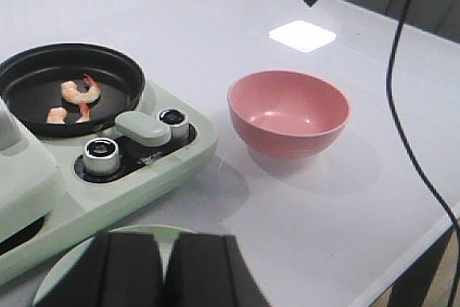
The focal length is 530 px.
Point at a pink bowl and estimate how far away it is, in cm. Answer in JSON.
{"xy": [288, 114], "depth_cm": 64.2}
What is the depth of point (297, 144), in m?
0.543
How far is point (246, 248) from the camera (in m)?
0.506
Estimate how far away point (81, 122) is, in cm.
52.5
